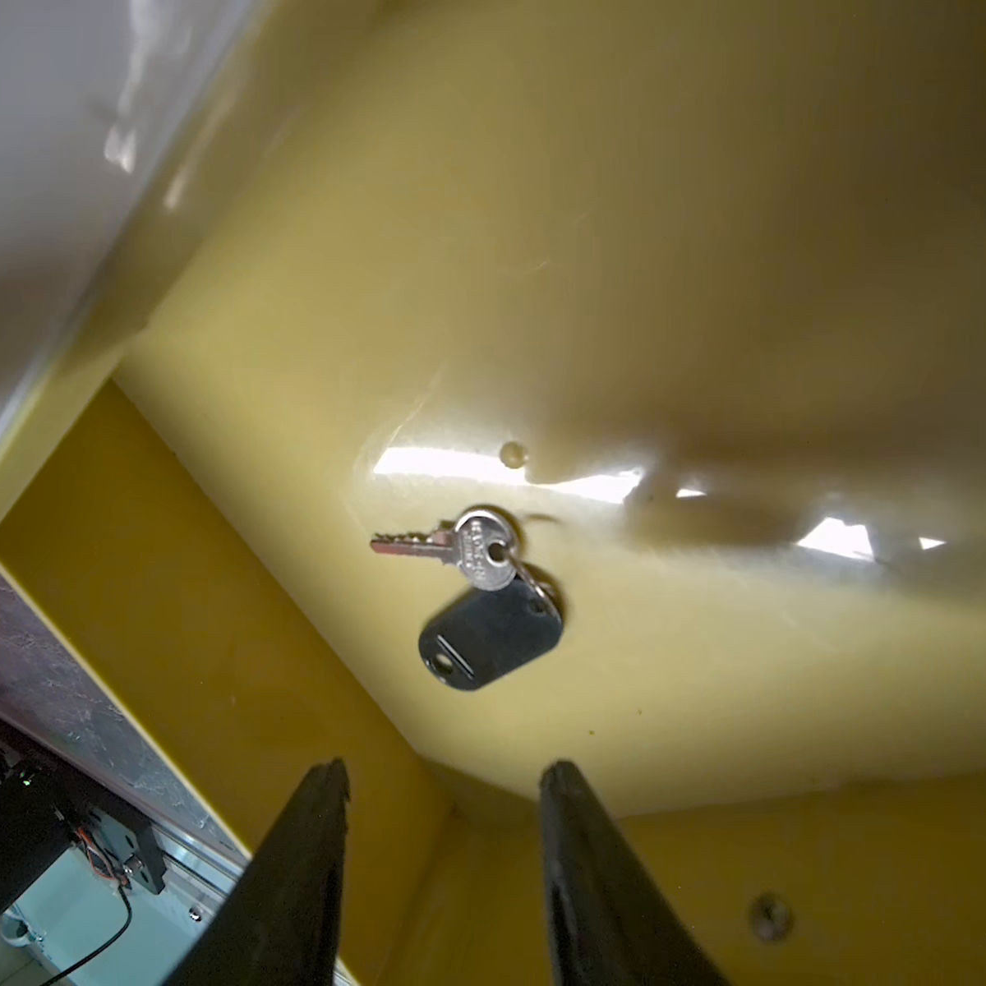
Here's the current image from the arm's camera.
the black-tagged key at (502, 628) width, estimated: 2.3cm.
